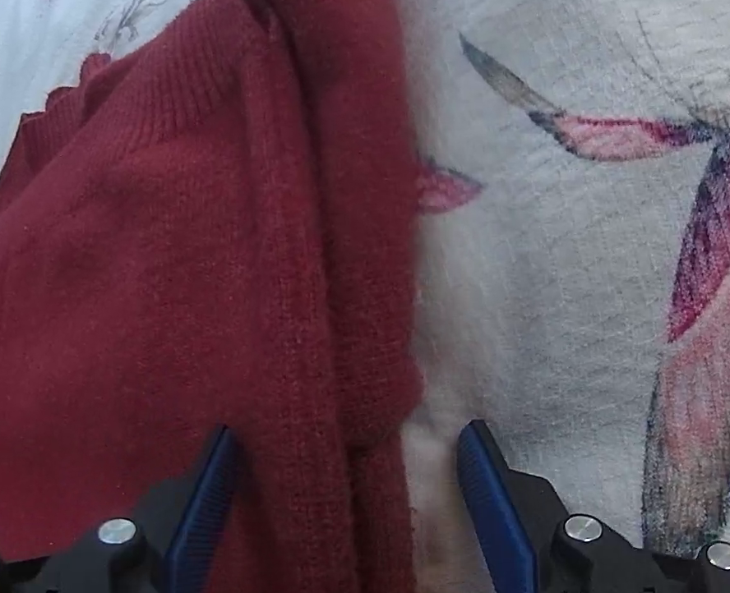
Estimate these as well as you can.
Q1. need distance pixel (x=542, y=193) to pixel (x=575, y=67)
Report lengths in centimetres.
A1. 3.5 centimetres

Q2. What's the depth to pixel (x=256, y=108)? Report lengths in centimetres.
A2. 13.8 centimetres

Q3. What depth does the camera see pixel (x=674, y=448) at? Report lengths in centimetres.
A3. 8.2 centimetres

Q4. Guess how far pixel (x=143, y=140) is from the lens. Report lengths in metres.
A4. 0.181 metres

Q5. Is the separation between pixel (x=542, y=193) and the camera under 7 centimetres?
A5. no

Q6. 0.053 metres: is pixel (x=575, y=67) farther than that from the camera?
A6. yes

